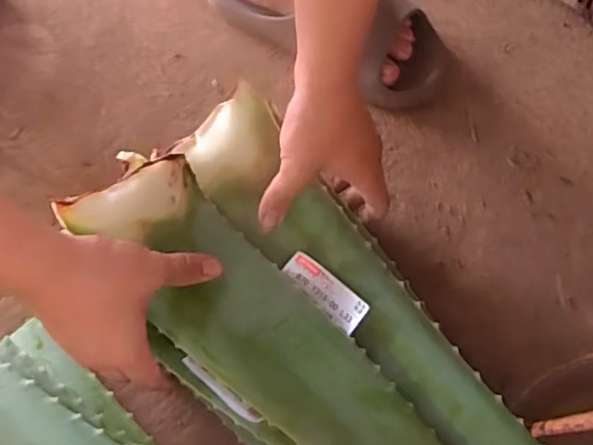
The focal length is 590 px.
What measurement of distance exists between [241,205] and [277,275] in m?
0.065

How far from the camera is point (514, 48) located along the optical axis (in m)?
0.613

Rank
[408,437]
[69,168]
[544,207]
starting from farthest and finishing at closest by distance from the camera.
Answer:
[69,168]
[544,207]
[408,437]

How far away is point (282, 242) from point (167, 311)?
4.15 inches

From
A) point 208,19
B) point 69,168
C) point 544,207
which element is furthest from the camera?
point 208,19

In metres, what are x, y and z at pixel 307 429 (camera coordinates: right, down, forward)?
(0.008, 0.141, 0.392)

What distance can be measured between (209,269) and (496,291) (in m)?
0.245

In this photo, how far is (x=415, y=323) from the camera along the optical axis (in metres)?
0.437

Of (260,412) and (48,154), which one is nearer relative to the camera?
(260,412)

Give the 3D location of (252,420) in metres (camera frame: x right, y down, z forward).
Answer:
(-0.030, 0.138, 0.405)

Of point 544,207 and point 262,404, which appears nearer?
point 262,404

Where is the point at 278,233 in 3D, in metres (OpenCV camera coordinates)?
(-0.013, 0.010, 0.476)

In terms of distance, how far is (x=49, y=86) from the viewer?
633mm

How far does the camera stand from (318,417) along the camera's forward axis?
0.394 meters

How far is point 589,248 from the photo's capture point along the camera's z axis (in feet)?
1.685

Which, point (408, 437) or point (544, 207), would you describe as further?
point (544, 207)

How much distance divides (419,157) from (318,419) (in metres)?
0.279

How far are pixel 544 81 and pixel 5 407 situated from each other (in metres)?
0.556

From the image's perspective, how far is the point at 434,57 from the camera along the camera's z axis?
1.969ft

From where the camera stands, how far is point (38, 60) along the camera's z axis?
649 mm

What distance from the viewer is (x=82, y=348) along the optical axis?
0.386 metres

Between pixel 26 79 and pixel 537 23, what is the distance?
1.760 ft

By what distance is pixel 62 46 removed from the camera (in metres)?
0.659
